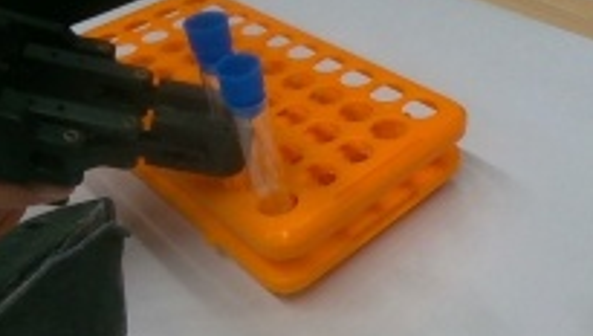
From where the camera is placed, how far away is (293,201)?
267 mm

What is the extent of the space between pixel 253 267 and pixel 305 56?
14.3cm

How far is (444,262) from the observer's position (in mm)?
289

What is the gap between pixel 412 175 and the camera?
30.1 centimetres

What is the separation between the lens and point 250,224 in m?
0.26

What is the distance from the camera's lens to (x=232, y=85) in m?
0.22

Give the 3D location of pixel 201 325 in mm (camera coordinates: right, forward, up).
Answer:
(-41, 282, -70)

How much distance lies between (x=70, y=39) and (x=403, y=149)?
0.481ft

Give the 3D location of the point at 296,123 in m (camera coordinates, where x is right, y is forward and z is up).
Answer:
(0.001, 0.321, 0.022)

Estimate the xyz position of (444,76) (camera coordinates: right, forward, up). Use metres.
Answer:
(0.099, 0.412, 0.060)

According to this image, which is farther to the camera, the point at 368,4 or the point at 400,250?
the point at 368,4

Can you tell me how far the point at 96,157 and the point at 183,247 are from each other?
0.10 m

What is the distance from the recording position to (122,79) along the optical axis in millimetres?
264

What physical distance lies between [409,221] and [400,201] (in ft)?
0.07

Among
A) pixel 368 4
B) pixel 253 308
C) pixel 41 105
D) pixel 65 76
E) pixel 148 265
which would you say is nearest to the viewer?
pixel 41 105

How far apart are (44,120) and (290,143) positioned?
0.356ft

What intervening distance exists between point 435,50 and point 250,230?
238 millimetres

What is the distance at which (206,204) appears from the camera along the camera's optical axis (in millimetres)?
284

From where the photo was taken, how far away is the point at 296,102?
1.059 feet

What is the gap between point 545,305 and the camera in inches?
10.27

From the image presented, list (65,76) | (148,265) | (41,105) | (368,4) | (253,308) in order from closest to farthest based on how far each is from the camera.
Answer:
(41,105)
(65,76)
(253,308)
(148,265)
(368,4)

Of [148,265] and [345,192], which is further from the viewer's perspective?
[148,265]

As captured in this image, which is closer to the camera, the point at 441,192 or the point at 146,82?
the point at 146,82
